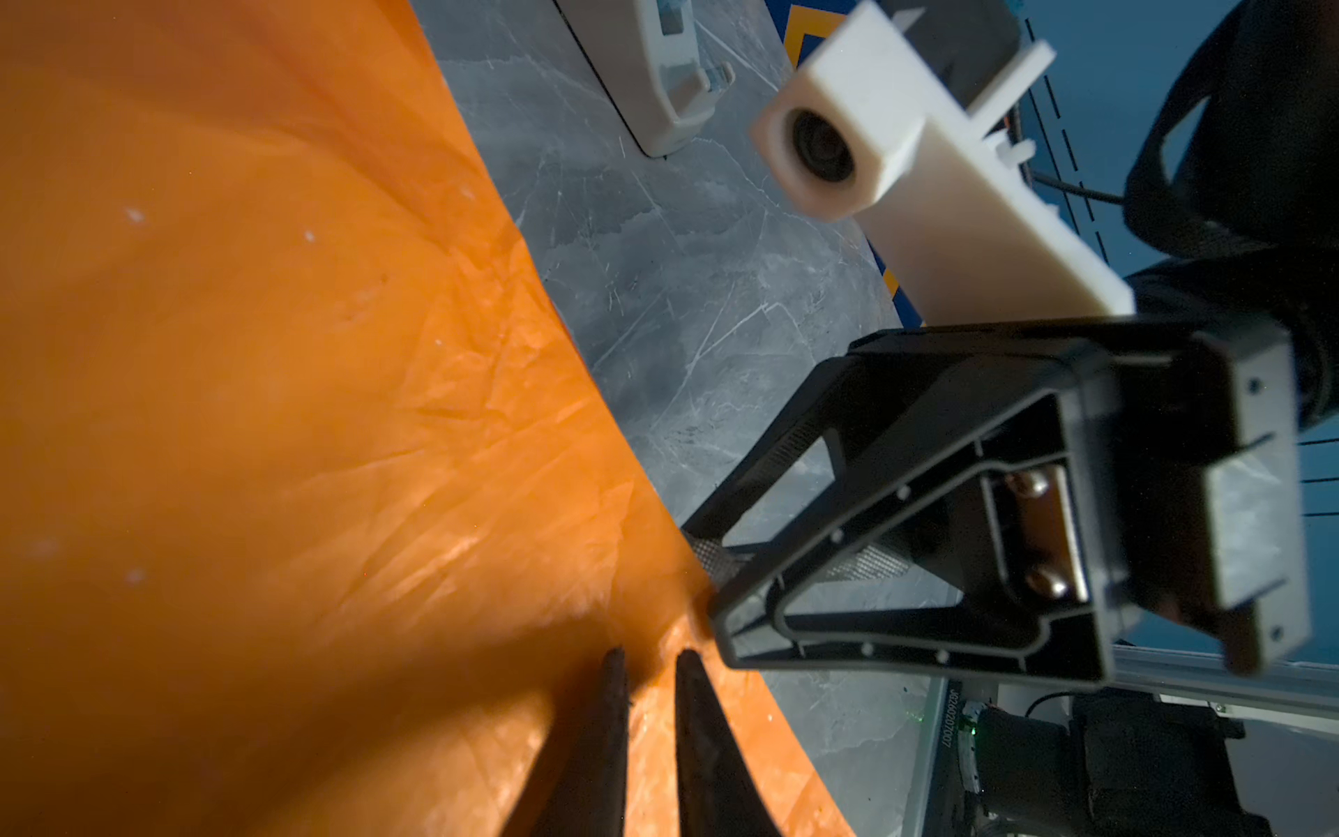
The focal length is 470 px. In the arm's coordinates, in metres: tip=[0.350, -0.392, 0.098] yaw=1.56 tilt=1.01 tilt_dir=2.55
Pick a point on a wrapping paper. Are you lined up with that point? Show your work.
Wrapping paper: at (341, 542)
Going straight down, the gripper lands at: (656, 676)
Error right in the image ≈ -0.057 m
Error up in the image ≈ 0.023 m
Image right, in the arm's axes = (cos(yaw), sin(yaw)) = (cos(1.56), sin(1.56)) = (0.011, 1.000)
Image up, in the arm's axes = (-sin(yaw), cos(yaw)) = (-1.000, 0.011)
Move = error right × image right + error up × image up = -0.057 × (0.011, 1.000) + 0.023 × (-1.000, 0.011) = (-0.024, -0.057) m
New position = tip + move = (0.350, -0.392) + (-0.024, -0.057) = (0.326, -0.449) m
Distance to move = √((-0.024)² + (-0.057)²) = 0.062 m
Lined up (within 0.02 m)? 0.062 ≥ 0.02, so no
